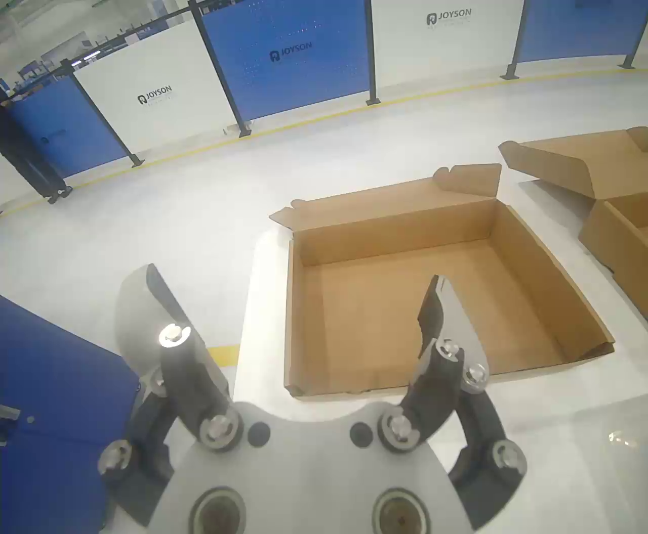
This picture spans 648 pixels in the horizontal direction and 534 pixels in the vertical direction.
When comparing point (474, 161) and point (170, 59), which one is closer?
point (474, 161)

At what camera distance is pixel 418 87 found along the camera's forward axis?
2.639m

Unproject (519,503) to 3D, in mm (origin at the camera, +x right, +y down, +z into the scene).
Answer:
(182, 210, 188)

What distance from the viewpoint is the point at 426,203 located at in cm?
40.0

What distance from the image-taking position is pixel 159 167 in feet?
9.461

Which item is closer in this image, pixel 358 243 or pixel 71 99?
pixel 358 243

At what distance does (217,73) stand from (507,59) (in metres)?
3.116

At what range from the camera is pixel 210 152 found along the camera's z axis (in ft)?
9.177

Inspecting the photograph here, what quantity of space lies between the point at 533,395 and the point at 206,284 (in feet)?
5.103

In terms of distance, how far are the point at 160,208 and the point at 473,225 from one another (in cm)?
256.8

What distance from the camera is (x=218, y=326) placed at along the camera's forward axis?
1.303m

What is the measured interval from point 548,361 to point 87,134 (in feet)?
14.073

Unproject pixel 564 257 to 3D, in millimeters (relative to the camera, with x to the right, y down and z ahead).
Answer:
(363, -13, 329)

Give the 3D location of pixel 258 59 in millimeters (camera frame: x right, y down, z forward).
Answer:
(-560, -2089, 2350)

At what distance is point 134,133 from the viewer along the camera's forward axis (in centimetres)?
283.4

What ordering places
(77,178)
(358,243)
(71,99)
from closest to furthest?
(358,243) < (71,99) < (77,178)

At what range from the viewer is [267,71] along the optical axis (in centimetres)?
243.3

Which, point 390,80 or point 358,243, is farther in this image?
point 390,80

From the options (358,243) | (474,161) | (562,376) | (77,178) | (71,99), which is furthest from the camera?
(77,178)

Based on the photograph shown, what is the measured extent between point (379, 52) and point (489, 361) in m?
3.111

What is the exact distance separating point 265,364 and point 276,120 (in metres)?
3.264

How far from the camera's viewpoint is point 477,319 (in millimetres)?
302

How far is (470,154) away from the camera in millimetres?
1720
